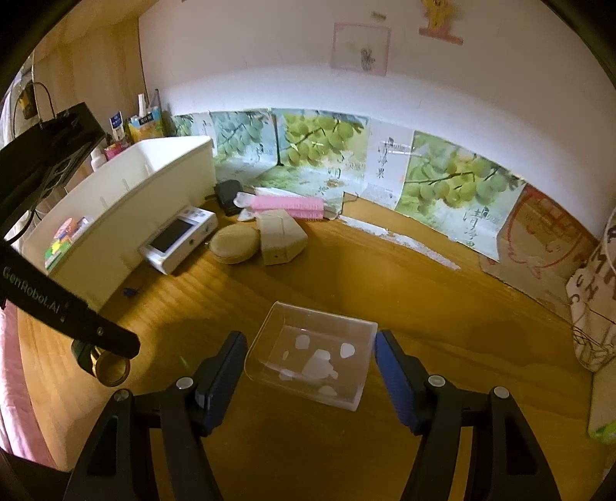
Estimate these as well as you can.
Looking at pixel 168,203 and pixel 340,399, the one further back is pixel 168,203.
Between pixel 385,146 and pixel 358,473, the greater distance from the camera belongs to pixel 385,146.
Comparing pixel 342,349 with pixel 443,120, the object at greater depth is pixel 443,120.
